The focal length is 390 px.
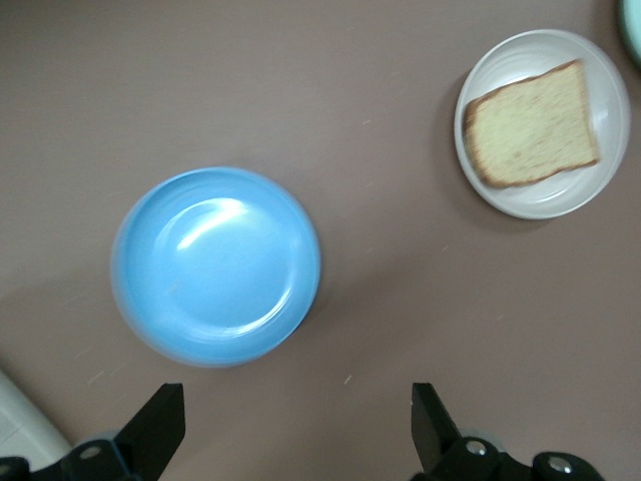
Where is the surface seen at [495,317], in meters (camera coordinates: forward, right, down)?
(0.457, 0.203, 0.085)

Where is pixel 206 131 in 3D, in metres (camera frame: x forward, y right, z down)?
(0.401, -0.121, -0.117)

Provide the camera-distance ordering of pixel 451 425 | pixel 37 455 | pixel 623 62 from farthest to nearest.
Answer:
pixel 623 62 > pixel 37 455 > pixel 451 425

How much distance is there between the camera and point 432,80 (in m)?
0.42

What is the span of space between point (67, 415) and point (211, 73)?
1.283 feet

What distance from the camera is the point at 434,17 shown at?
16.44 inches

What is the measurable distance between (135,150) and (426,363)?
1.293ft

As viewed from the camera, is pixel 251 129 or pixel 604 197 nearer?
pixel 251 129

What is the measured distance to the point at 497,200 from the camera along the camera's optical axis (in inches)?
16.67

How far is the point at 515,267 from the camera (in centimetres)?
45.4

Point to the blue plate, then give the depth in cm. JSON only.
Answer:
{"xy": [215, 266], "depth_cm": 40.7}

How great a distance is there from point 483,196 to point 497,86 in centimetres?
12.1

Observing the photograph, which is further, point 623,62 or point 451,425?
point 623,62

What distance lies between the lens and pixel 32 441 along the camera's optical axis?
374mm

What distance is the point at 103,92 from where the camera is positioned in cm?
38.6

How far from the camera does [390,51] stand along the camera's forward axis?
41.6 cm

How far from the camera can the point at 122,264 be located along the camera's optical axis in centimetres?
38.0
